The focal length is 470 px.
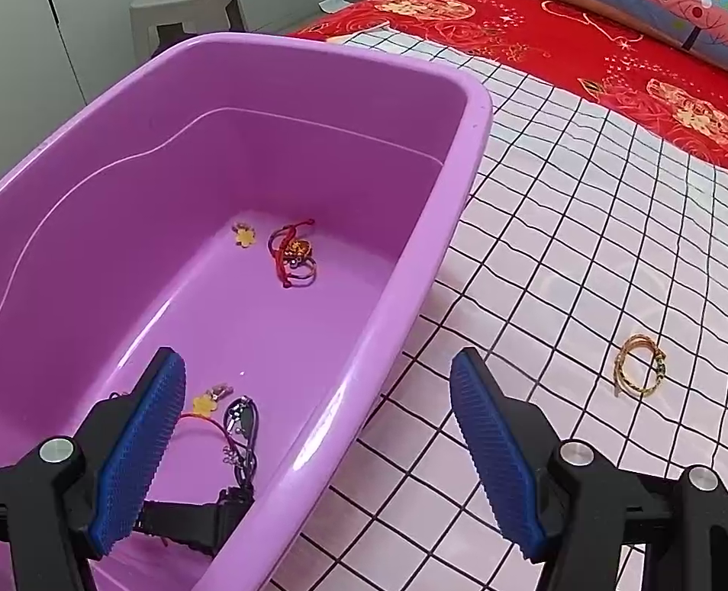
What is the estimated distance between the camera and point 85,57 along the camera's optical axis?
1.20 m

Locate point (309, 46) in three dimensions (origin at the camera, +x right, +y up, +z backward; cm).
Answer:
(-3.7, 17.8, -30.0)

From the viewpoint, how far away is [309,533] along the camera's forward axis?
0.948 ft

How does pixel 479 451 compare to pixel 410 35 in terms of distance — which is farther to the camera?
pixel 410 35

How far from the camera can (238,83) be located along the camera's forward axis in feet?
1.13

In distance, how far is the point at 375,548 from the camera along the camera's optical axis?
0.935 feet

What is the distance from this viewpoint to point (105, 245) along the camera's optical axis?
314 millimetres

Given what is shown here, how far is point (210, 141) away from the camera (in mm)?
376

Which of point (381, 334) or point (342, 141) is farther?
point (342, 141)

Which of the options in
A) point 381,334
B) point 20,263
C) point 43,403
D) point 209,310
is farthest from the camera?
point 209,310

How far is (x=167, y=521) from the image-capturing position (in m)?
0.23

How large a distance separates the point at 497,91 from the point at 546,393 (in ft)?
1.47

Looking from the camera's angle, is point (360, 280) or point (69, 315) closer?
point (69, 315)

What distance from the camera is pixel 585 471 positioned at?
0.08m

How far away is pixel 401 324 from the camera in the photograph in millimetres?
169

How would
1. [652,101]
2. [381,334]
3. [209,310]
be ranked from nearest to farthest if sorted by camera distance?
[381,334] < [209,310] < [652,101]

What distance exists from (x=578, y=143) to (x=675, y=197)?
15.0cm

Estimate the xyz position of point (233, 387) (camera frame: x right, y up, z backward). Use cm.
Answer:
(-9.9, -7.3, -34.9)

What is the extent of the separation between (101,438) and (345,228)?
1.133 feet

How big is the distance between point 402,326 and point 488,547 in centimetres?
21.6

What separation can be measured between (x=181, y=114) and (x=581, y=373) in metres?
0.39

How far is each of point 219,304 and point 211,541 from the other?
8.50 inches

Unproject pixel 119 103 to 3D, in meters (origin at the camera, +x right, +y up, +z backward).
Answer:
(-0.172, 0.134, -0.279)
